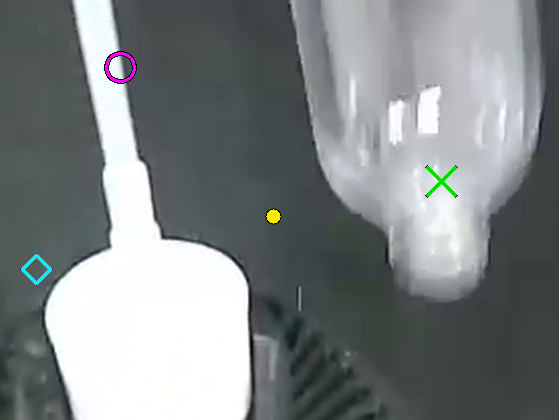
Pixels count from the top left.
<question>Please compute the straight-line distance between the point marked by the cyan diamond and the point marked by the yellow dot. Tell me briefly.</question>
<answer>It's about 5.4cm.</answer>
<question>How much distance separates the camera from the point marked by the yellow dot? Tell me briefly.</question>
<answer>20.8cm from the camera.</answer>
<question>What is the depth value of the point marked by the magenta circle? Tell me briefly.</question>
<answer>The camera is 18.6cm from the point marked by the magenta circle.</answer>
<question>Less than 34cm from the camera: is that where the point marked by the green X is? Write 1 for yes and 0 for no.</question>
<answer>1</answer>
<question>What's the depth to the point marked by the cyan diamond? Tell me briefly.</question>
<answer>The point marked by the cyan diamond sits about 20.1cm away.</answer>
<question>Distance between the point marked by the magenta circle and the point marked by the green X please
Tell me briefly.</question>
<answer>Around 6.8cm.</answer>
